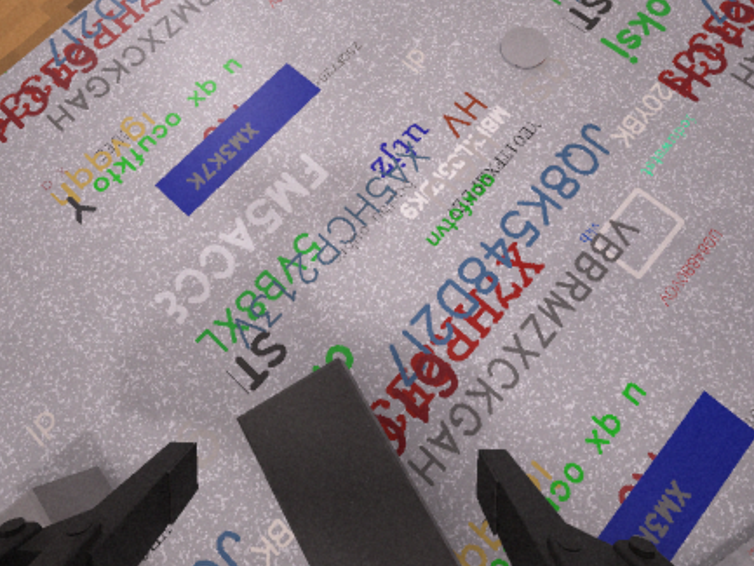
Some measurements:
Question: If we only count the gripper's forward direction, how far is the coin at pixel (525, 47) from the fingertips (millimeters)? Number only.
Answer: 96

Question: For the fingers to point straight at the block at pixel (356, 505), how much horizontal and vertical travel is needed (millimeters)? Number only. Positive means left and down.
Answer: [-7, +11]

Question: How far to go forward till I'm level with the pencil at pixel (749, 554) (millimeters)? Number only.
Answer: 21

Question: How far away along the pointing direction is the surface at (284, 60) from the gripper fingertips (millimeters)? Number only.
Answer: 97

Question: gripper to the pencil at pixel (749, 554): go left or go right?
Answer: right

